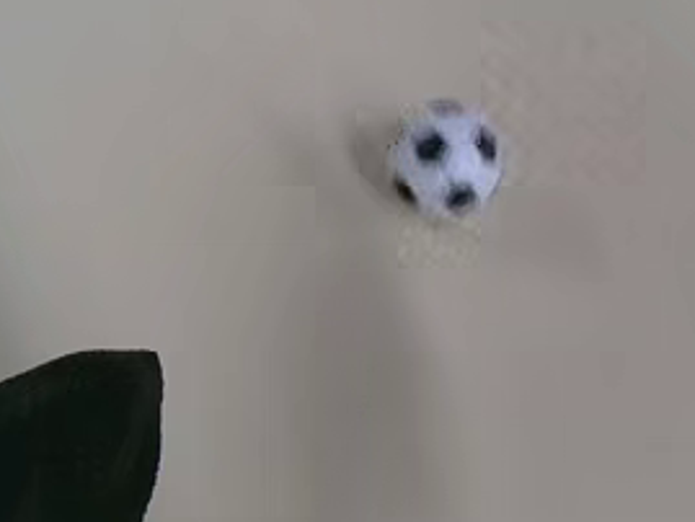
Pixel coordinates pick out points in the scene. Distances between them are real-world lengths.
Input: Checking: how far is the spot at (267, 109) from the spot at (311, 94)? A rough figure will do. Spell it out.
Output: one centimetre
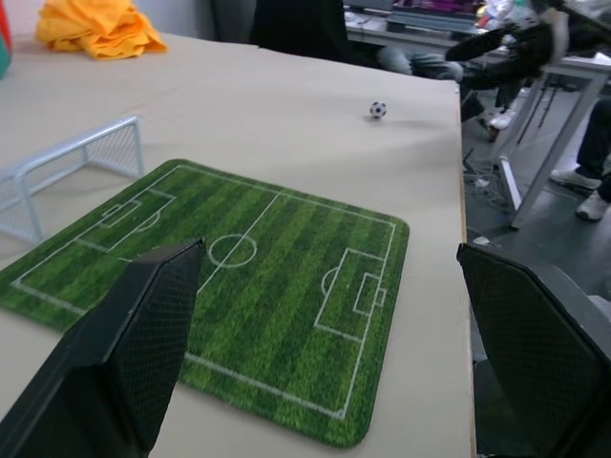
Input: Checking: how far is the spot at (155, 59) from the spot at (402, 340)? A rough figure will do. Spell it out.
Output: sixty-seven centimetres
